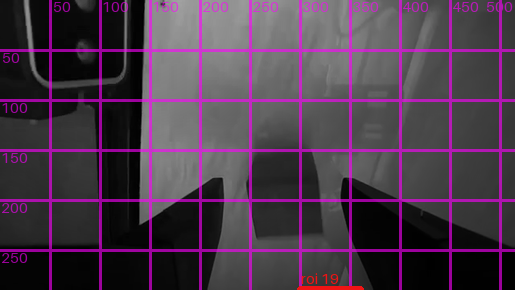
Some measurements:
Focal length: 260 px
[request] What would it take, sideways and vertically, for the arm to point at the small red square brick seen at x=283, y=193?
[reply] 0.0 centimetres to the right and 0.1 centimetres down should do it.
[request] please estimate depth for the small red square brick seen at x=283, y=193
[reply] About 10.8 centimetres.
